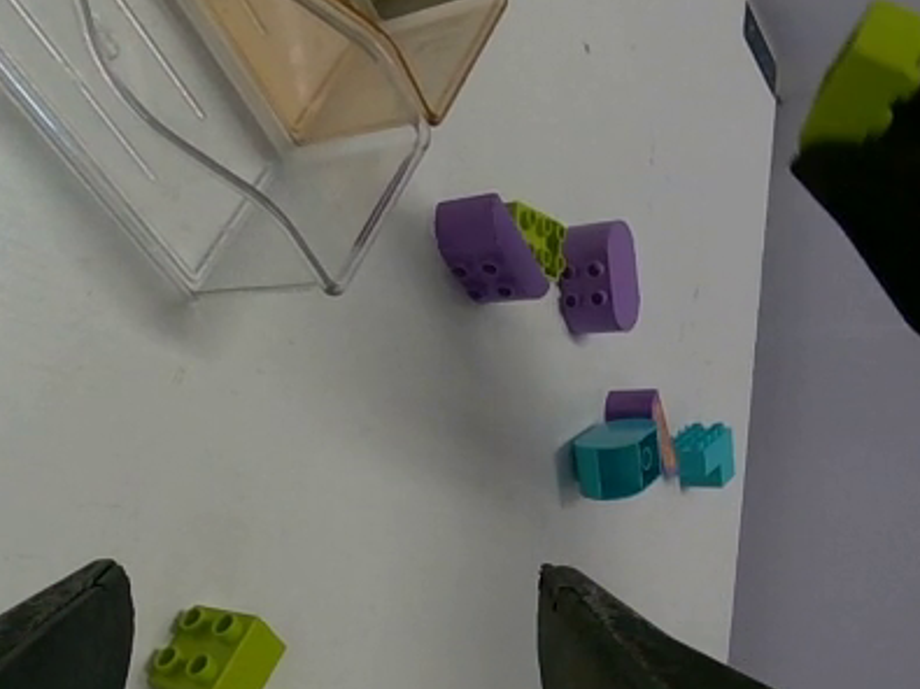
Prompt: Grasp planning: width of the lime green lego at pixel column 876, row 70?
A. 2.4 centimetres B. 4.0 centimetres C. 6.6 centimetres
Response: A. 2.4 centimetres

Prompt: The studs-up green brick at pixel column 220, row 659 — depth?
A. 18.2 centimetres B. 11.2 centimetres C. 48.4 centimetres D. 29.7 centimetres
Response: D. 29.7 centimetres

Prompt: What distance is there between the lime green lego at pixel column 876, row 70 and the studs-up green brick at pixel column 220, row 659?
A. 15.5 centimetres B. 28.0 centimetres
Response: B. 28.0 centimetres

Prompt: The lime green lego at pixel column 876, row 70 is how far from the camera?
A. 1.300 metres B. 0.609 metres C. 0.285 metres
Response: C. 0.285 metres

